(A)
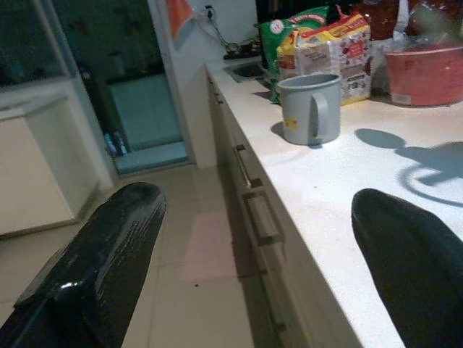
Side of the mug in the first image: right.
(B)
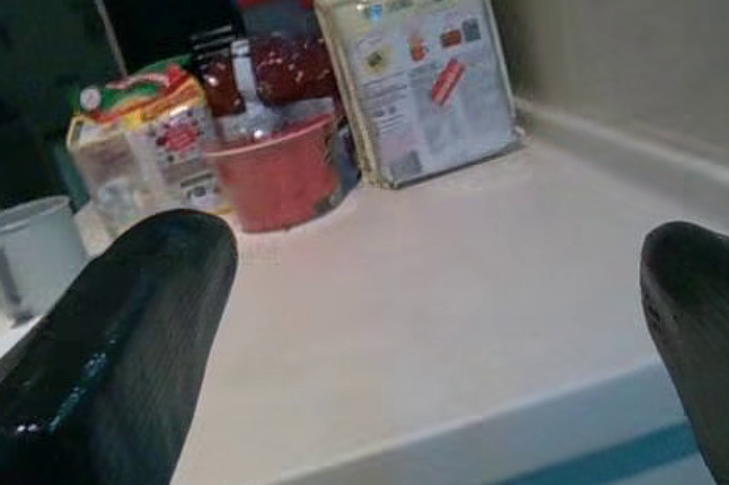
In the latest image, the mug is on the left.
